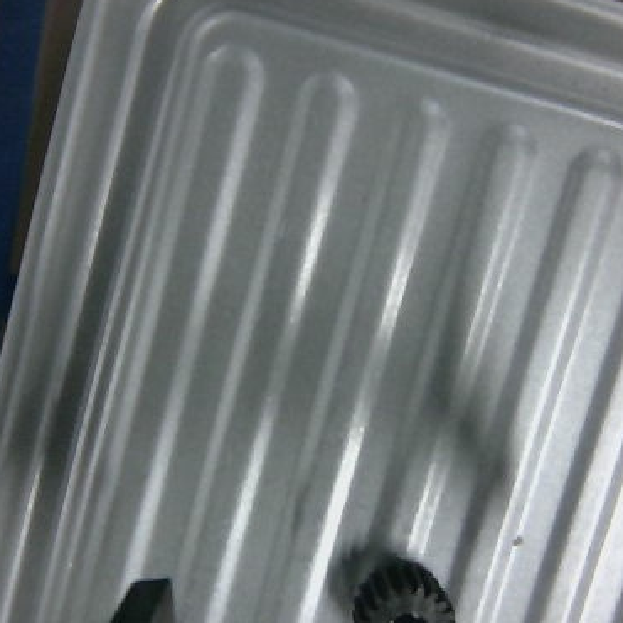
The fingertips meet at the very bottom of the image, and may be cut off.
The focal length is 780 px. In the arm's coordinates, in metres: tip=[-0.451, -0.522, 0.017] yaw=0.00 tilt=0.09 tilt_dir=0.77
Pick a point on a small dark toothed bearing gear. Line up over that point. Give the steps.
Small dark toothed bearing gear: at (403, 615)
Going straight down, the gripper lands at: (395, 573)
Error right in the image ≈ 0.002 m
Error up in the image ≈ -0.010 m
Image right, in the arm's axes = (cos(yaw), sin(yaw)) = (cos(0.00), sin(0.00)) = (1.000, 0.000)
Image up, in the arm's axes = (-sin(yaw), cos(yaw)) = (0.000, 1.000)
Move = error right · image right + error up · image up = 0.002 · (1.000, 0.000) + (-0.010) · (0.000, 1.000) = (0.002, -0.010) m
Goal = tip + move = (-0.451, -0.522) + (0.002, -0.010) = (-0.449, -0.532) m
Distance to move = √(0.002² + (-0.010)²) = 0.010 m
Lined up before the move (within 0.02 m)? 0.010 < 0.02, so yes
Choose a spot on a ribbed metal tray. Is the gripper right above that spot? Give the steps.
Ribbed metal tray: at (448, 261)
Going straight down, the gripper lands at: (395, 573)
Error right in the image ≈ 0.014 m
Error up in the image ≈ 0.068 m
Image right, in the arm's axes = (cos(yaw), sin(yaw)) = (cos(0.00), sin(0.00)) = (1.000, 0.000)
Image up, in the arm's axes = (-sin(yaw), cos(yaw)) = (0.000, 1.000)
Move = error right · image right + error up · image up = 0.014 · (1.000, 0.000) + 0.068 · (0.000, 1.000) = (0.014, 0.068) m
Goal = tip + move = (-0.451, -0.522) + (0.014, 0.068) = (-0.437, -0.454) m
Distance to move = √(0.014² + 0.068²) = 0.069 m
Lined up (within 0.02 m)? 0.069 ≥ 0.02, so no
